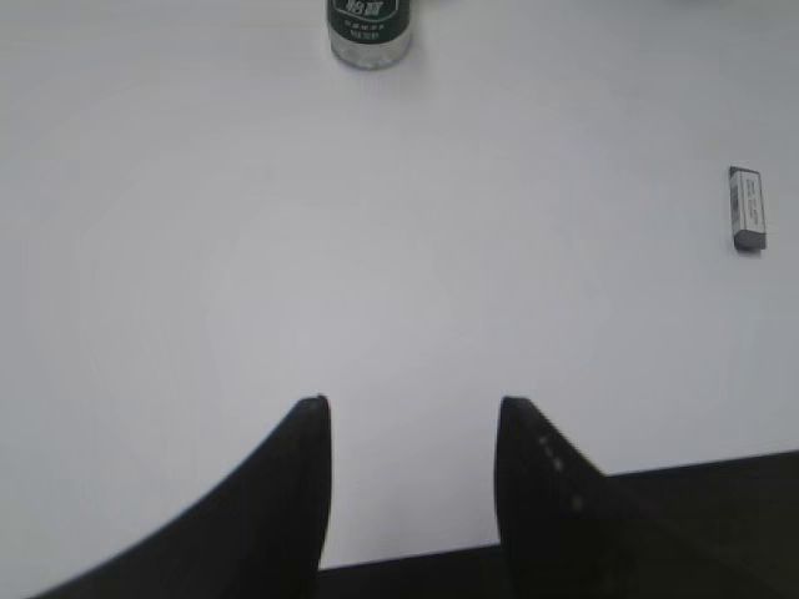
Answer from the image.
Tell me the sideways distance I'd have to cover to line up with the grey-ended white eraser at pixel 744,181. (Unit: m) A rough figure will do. 0.21 right
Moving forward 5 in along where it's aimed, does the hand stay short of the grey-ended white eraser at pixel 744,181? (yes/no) Yes.
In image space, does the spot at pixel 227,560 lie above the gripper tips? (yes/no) No.
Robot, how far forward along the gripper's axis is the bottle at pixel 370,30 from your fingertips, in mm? 333
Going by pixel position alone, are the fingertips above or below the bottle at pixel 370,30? Below.
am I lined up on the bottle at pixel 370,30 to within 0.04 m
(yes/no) No.
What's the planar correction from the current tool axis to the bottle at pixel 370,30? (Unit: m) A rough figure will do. 0.02 left, 0.08 up
